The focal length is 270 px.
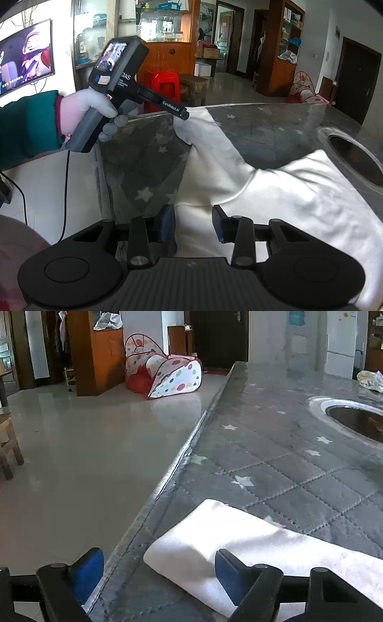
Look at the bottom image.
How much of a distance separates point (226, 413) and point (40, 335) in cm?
450.4

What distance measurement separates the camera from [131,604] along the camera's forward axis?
14.4cm

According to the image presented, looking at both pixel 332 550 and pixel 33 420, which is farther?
pixel 33 420

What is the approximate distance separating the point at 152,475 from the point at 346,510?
1397 mm

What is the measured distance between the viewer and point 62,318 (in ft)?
9.16

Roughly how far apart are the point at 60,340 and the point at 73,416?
154.8 cm

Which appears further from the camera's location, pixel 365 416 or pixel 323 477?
pixel 365 416

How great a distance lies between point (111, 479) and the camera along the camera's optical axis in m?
1.53

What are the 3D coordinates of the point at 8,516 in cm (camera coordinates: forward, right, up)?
(118.7, -97.2, -25.8)

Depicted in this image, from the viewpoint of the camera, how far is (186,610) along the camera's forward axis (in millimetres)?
142

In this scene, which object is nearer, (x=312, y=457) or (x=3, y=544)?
(x=312, y=457)

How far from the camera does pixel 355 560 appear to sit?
6.23 inches

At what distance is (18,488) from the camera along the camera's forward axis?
55.80 inches

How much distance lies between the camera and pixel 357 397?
0.64m

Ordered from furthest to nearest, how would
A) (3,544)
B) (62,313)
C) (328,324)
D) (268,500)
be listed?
(328,324), (62,313), (3,544), (268,500)

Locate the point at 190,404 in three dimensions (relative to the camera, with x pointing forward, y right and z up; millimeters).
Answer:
(2703, 0, 631)

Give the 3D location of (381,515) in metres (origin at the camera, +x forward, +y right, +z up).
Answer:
(0.216, 0.191, -0.043)

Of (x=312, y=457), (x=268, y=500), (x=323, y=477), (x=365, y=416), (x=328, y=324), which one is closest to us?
(x=268, y=500)

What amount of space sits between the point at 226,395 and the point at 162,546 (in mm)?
429

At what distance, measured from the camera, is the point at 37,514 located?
1.22 metres

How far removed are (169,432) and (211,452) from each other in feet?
5.95

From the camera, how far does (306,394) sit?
596mm

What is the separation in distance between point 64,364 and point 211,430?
3858 millimetres
